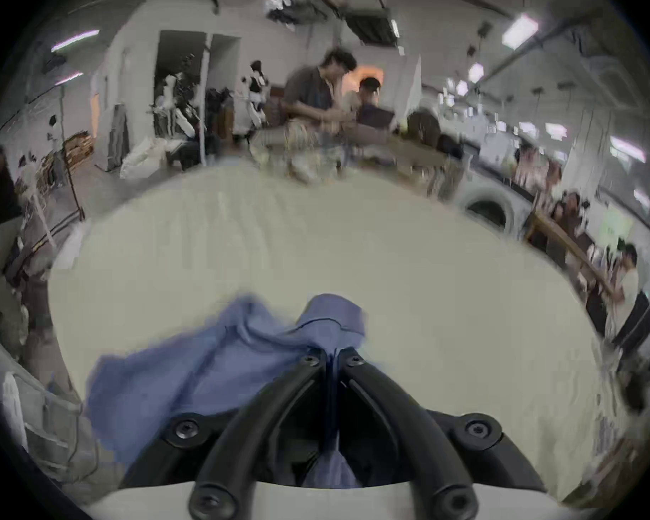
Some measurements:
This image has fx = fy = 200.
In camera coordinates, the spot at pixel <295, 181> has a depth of 64.4 cm.
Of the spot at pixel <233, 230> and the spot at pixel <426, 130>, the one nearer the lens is the spot at pixel <233, 230>.
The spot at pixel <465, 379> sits 24.1 cm from the camera.
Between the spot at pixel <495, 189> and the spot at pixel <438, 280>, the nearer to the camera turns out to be the spot at pixel <438, 280>.
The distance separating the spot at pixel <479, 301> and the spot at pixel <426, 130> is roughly 116.5 cm.
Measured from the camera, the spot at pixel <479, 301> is 39.1 cm away.
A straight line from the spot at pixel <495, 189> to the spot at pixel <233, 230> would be 144.5 cm long.
